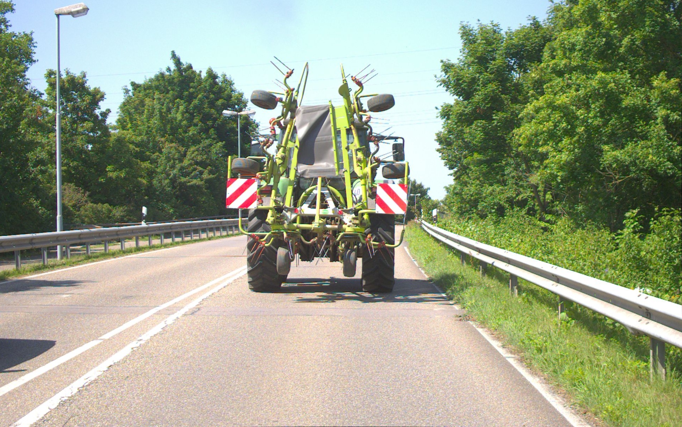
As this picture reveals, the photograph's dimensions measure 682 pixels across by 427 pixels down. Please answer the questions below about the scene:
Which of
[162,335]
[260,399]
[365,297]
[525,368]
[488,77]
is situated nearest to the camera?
[260,399]

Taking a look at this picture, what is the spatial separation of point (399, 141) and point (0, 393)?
9.30m

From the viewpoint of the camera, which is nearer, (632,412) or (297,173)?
(632,412)

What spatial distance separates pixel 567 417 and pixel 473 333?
485cm

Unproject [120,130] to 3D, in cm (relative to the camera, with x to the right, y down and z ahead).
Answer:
(-1169, -419, 6514)

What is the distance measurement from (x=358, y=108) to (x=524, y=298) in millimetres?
3455

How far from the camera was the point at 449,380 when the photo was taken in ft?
32.6

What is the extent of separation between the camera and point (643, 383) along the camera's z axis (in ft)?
30.1

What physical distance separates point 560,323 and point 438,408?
4820 millimetres

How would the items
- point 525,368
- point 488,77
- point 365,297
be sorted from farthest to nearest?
1. point 488,77
2. point 365,297
3. point 525,368

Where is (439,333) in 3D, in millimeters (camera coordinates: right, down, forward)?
(1099, 1345, 13243)

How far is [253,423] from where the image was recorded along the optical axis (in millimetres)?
8078

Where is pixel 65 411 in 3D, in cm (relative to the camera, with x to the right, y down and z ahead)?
(-191, 140, 850)

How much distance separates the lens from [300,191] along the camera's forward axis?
18.5 metres

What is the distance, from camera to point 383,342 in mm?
12462

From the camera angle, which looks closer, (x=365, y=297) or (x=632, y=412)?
(x=632, y=412)

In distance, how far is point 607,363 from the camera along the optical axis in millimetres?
9698

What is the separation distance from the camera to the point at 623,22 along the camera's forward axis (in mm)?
29396

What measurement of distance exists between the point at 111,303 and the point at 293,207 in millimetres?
2836

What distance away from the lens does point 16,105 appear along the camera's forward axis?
39.4 metres

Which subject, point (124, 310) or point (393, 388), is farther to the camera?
point (124, 310)

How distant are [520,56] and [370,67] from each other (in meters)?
24.3

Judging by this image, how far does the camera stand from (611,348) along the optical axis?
10725 millimetres
